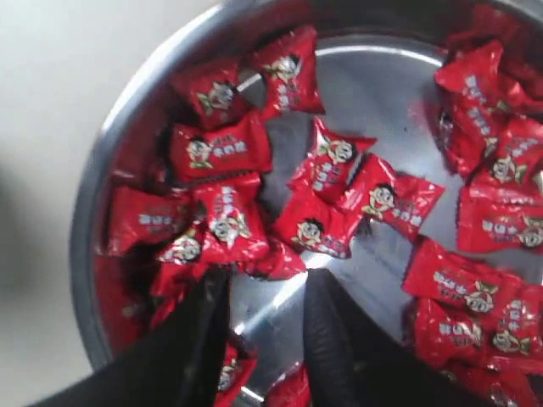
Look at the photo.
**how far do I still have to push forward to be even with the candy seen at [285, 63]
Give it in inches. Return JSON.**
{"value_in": 3.0}

